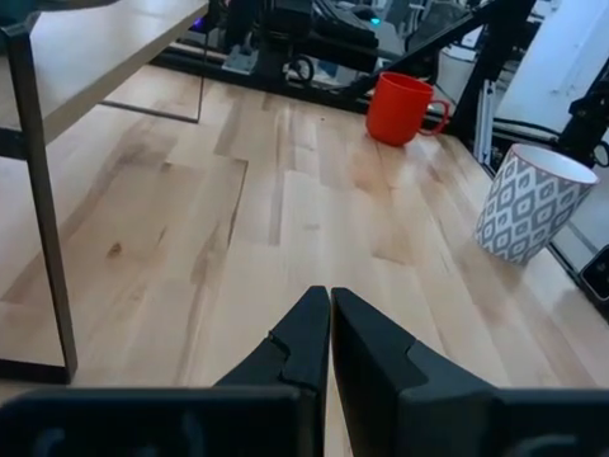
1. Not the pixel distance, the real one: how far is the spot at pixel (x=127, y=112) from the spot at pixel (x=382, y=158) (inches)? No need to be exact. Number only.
15
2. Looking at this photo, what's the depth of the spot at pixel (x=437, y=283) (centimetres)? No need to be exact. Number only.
41
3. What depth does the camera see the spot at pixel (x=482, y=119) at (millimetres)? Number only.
803
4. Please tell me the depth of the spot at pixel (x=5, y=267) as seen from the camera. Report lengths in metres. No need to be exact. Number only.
0.28
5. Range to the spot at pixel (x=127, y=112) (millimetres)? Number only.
541
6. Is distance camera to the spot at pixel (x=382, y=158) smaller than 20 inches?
nope
